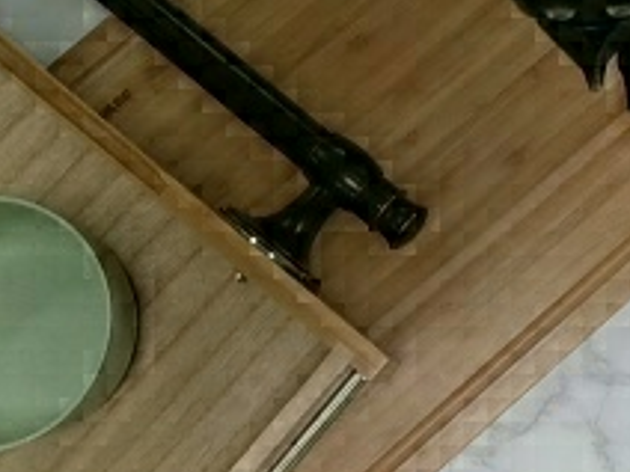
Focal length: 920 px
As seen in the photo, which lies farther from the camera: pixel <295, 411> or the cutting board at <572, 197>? the cutting board at <572, 197>
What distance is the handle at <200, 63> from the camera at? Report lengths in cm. 43.0 centimeters
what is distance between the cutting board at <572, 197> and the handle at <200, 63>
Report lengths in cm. 19.8 centimeters
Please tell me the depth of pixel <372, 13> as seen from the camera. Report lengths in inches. 19.5 inches
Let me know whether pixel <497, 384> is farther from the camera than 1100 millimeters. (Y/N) N
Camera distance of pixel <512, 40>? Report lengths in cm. 48.4 centimeters
